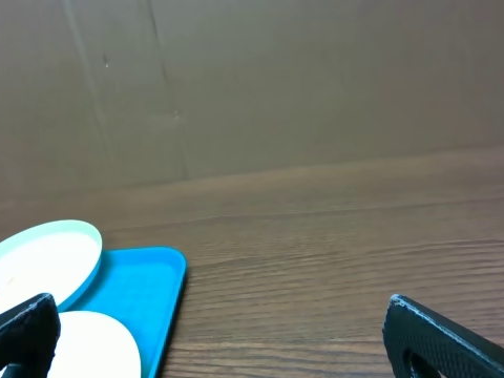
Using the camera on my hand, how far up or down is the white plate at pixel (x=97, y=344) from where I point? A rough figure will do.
19 cm down
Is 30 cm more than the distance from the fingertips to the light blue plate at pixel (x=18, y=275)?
no
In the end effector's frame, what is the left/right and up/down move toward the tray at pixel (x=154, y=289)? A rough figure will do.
7 cm left, then 19 cm down
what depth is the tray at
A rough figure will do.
38 cm
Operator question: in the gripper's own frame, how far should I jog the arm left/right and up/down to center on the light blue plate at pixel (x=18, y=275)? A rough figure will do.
26 cm left, then 22 cm down
